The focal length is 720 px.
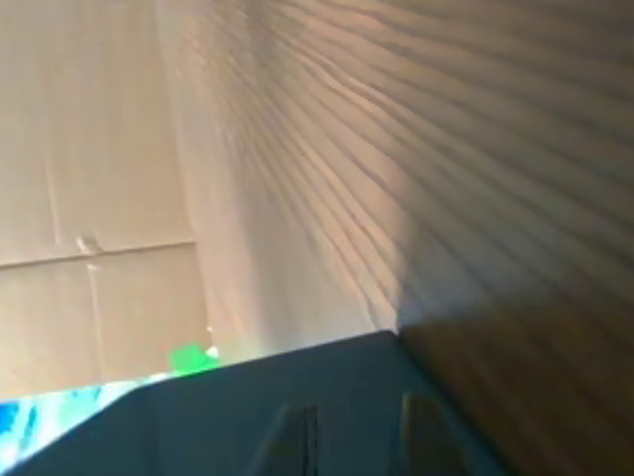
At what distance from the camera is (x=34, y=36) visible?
885 millimetres

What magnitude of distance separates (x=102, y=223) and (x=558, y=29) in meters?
0.936

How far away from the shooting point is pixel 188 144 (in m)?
0.797

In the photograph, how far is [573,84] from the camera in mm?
120

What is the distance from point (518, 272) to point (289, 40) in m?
0.173

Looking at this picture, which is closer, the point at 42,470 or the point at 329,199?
the point at 42,470

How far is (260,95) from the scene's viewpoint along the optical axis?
0.369 meters

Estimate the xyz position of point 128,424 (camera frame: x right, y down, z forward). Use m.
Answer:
(-0.054, 0.053, 0.205)

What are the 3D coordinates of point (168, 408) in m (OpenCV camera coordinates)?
(-0.044, 0.050, 0.213)

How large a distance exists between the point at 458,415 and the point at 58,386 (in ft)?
3.250

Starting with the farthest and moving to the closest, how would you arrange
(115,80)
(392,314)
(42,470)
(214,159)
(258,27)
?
(115,80) > (214,159) > (258,27) > (392,314) > (42,470)

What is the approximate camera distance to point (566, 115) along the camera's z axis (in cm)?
12.4

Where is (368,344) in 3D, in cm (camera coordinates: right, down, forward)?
(1.7, 3.5, 23.8)

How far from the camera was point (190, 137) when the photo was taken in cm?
75.2

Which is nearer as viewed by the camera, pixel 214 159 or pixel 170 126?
pixel 214 159

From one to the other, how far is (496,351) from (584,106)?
7.2 centimetres

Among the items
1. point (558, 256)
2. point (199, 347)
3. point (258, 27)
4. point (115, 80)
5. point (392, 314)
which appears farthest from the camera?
point (199, 347)

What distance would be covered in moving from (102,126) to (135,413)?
79.7 centimetres

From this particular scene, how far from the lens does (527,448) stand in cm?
16.7

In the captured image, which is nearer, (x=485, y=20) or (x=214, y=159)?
(x=485, y=20)

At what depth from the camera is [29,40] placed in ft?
2.905

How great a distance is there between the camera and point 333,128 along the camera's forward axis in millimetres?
260
